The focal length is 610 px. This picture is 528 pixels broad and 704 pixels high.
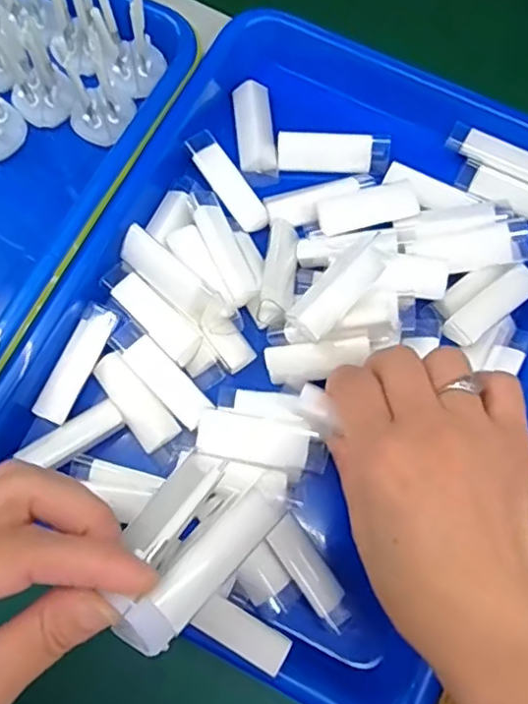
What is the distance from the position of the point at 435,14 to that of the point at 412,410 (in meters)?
0.587

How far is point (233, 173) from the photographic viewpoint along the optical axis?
0.354 m

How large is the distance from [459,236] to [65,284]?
21.4 cm

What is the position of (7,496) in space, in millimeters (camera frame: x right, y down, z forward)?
(-87, 49, 209)

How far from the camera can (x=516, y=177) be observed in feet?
1.189

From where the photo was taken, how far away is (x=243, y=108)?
369 millimetres

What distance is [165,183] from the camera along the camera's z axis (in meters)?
0.353

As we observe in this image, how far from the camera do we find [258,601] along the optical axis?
0.992ft

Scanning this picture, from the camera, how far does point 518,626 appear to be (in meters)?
0.223

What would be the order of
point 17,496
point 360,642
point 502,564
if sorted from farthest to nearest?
point 360,642 → point 502,564 → point 17,496

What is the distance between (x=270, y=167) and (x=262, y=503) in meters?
0.211

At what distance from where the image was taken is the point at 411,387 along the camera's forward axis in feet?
0.859

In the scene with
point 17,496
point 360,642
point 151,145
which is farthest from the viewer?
point 151,145

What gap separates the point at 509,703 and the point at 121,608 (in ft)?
0.451

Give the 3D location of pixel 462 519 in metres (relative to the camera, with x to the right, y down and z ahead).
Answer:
(0.073, 0.062, 0.232)

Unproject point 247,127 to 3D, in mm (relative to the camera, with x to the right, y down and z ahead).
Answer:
(-10, -135, 365)

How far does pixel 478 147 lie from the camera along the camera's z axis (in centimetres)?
36.3

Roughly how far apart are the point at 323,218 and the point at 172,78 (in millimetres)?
120

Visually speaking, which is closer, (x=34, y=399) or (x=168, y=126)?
(x=34, y=399)

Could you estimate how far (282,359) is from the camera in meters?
0.326

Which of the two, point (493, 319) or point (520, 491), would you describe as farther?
point (493, 319)

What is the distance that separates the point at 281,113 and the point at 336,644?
29.6 cm

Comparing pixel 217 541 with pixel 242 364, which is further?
pixel 242 364
